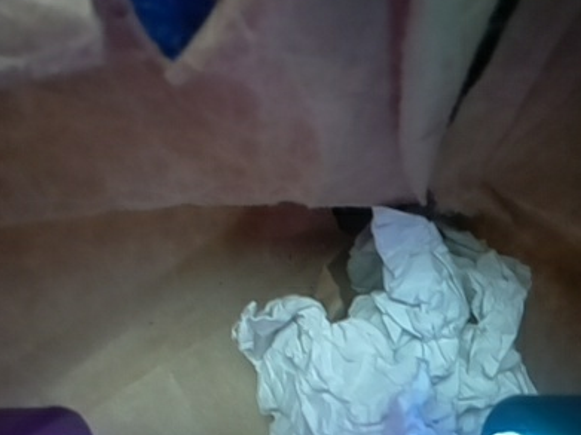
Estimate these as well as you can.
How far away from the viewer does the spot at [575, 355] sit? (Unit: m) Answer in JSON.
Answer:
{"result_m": 0.118}
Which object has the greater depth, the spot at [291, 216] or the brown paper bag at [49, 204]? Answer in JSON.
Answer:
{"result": "spot at [291, 216]"}
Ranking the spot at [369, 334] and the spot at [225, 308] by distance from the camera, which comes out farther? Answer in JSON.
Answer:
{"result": "spot at [225, 308]"}
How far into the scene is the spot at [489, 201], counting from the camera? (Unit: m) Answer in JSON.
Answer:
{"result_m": 0.086}
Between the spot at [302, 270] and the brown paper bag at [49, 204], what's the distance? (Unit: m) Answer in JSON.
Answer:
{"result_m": 0.068}
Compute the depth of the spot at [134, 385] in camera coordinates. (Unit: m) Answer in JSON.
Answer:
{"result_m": 0.115}
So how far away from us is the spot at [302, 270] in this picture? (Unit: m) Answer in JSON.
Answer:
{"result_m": 0.132}
